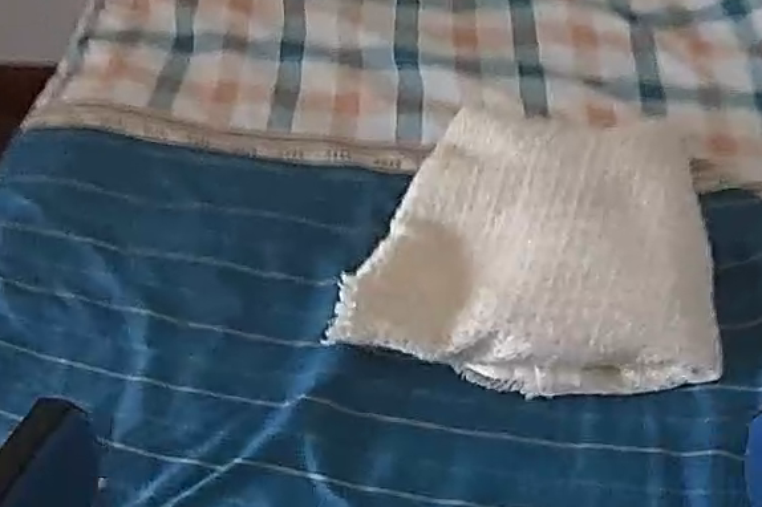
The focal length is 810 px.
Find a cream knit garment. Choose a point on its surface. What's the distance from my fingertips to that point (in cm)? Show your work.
Where the fingertips would meet: at (417, 373), depth ≈ 13.1 cm
Cream knit garment: at (546, 276), depth ≈ 68.0 cm
Forward = object depth − fingertip depth = 68.0 − 13.1 = 54.9 cm
Right of the fingertips ≈ 10.8 cm
Down from the fingertips ≈ 6.3 cm
Total distance = √(forward² + right² + down²) = √(54.9² + 10.8² + 6.3²) = 56.3 cm
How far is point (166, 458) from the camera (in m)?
0.599
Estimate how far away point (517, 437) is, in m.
0.612
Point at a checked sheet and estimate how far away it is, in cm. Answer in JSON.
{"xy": [479, 11], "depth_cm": 95.6}
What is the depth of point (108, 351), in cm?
66.0
